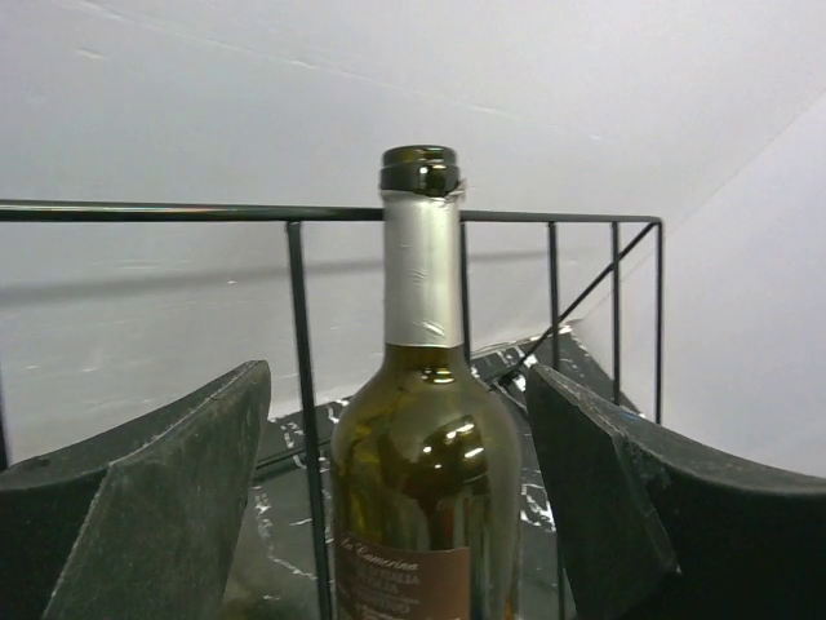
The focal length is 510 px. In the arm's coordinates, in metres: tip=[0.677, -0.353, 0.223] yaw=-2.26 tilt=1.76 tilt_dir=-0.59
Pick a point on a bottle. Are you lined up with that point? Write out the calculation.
Bottle: at (426, 461)
Spot straight below the gripper: (344, 447)
Gap right in the image: about 0.024 m
Gap up in the image: about -0.007 m
Image right, in the arm's axes = (cos(yaw), sin(yaw)) = (cos(-2.26), sin(-2.26)) = (-0.636, -0.772)
Image up, in the arm's axes = (-sin(yaw), cos(yaw)) = (0.772, -0.636)
Move = gap right * image right + gap up * image up = 0.024 * (-0.636, -0.772) + (-0.007) * (0.772, -0.636) = (-0.021, -0.014) m
New position = tip + move = (0.677, -0.353) + (-0.021, -0.014) = (0.656, -0.367) m
Distance to move = sqrt((-0.021)^2 + (-0.014)^2) = 0.025 m
Lined up (within 0.02 m)? 0.025 >= 0.02, so no
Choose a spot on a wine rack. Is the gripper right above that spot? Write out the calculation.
Wine rack: at (204, 213)
Spot straight below the gripper: (344, 447)
Gap right in the image: about -0.067 m
Gap up in the image: about 0.019 m
Image right, in the arm's axes = (cos(yaw), sin(yaw)) = (cos(-2.26), sin(-2.26)) = (-0.636, -0.772)
Image up, in the arm's axes = (-sin(yaw), cos(yaw)) = (0.772, -0.636)
Move = gap right * image right + gap up * image up = -0.067 * (-0.636, -0.772) + 0.019 * (0.772, -0.636) = (0.057, 0.040) m
New position = tip + move = (0.677, -0.353) + (0.057, 0.040) = (0.734, -0.313) m
Distance to move = sqrt(0.057^2 + 0.040^2) = 0.070 m
Lined up (within 0.02 m)? 0.070 >= 0.02, so no
